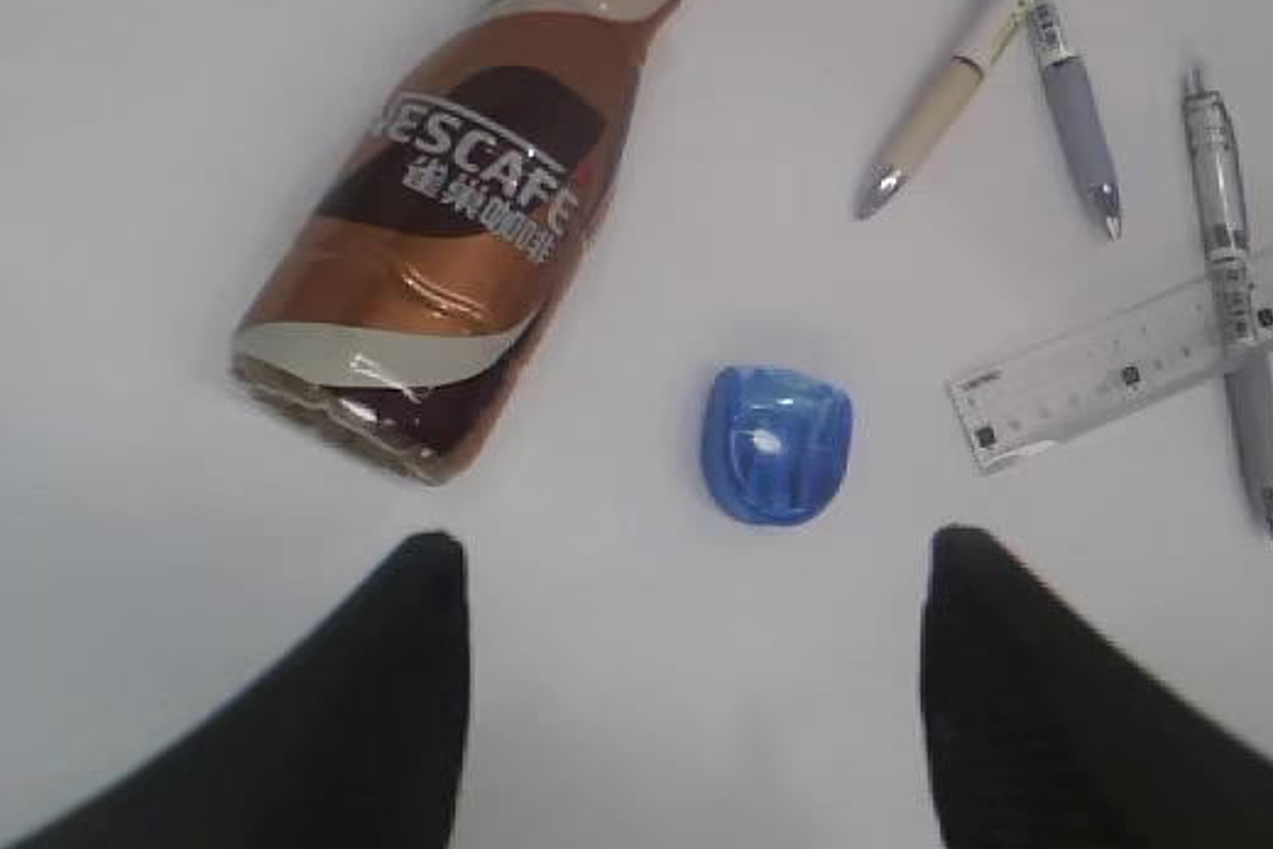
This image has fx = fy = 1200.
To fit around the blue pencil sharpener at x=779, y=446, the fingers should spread 3.8 centimetres.
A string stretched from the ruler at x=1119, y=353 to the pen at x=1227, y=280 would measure 4.4 centimetres.
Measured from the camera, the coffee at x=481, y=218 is 25.1 centimetres away.
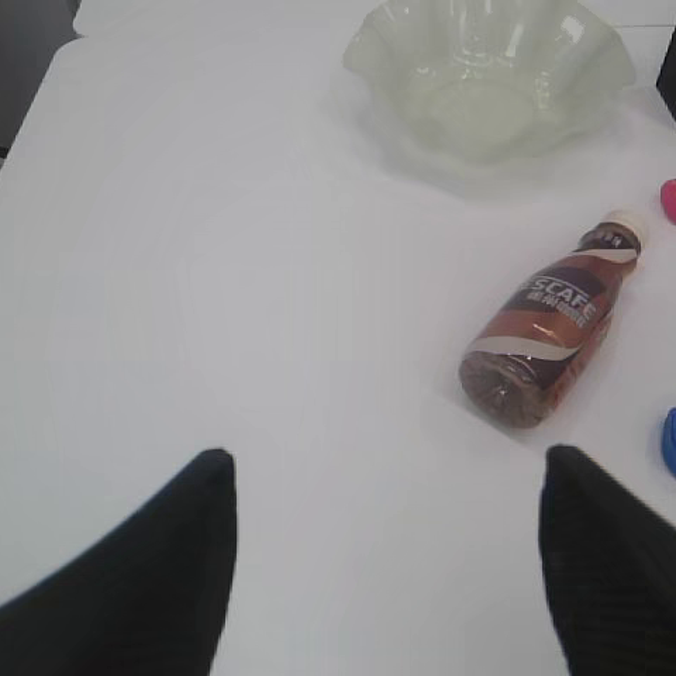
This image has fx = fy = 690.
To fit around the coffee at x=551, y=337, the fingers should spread 5.4 centimetres.
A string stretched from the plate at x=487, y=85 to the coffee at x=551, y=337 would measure 31.6 centimetres.
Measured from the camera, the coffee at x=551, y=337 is 36.7 centimetres away.
